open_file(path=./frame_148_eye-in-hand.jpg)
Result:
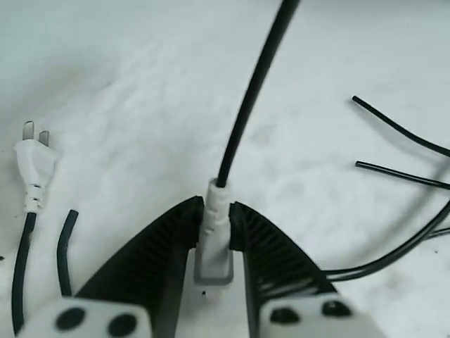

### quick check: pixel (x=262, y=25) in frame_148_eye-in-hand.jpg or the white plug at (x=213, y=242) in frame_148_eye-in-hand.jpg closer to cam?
The white plug at (x=213, y=242) in frame_148_eye-in-hand.jpg

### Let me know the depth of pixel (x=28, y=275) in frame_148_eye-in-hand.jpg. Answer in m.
0.155 m

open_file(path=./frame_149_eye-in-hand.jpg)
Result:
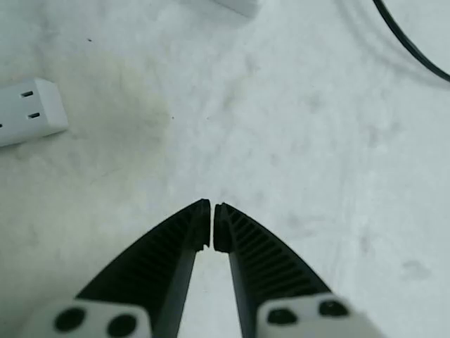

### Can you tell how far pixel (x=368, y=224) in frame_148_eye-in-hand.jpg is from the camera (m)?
0.171 m

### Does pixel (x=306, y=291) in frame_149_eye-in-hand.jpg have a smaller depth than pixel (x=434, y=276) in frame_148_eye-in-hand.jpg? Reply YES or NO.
YES

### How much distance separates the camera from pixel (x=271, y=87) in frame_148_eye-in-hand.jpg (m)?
0.231 m

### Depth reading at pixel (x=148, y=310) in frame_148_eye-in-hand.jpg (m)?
0.078 m

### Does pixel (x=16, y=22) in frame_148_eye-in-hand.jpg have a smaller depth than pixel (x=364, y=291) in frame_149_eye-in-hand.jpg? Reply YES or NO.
NO

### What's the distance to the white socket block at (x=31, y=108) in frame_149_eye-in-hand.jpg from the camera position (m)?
0.172 m

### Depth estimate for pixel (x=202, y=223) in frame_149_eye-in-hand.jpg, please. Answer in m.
0.125 m

